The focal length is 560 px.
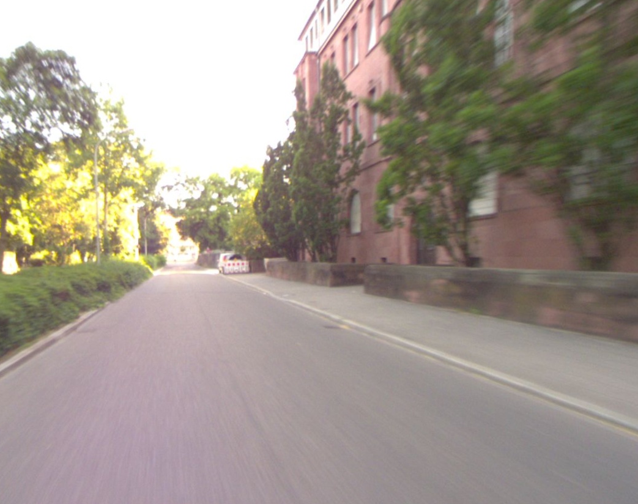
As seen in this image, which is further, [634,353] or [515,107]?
[515,107]

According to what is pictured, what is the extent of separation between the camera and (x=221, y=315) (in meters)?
16.0

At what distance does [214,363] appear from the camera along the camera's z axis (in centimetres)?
881

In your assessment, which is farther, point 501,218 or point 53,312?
point 501,218

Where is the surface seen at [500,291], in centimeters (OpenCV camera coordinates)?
(340, 83, 1302)

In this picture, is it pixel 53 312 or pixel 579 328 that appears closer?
pixel 579 328

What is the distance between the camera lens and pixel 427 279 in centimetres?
1623

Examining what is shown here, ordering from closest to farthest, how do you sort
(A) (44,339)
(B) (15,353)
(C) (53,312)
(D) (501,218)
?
(B) (15,353)
(A) (44,339)
(C) (53,312)
(D) (501,218)

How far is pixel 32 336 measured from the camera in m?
9.74

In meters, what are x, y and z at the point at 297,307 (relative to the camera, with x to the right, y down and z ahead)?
(-0.90, 1.85, 19.01)

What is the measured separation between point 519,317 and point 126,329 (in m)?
8.24

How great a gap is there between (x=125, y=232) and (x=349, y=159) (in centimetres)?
4305

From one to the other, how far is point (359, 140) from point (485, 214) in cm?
1023

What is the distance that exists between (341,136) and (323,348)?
20.9 m

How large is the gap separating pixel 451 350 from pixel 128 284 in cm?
1892

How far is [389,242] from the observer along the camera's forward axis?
27138 millimetres

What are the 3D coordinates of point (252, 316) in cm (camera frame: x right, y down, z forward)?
(-198, 185, 1598)

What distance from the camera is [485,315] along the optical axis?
13.5m

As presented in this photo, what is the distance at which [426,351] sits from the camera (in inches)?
404

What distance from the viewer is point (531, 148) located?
1215cm

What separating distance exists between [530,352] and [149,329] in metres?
7.65

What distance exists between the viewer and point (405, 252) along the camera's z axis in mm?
25682

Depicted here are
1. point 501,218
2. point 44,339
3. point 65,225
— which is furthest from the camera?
point 65,225
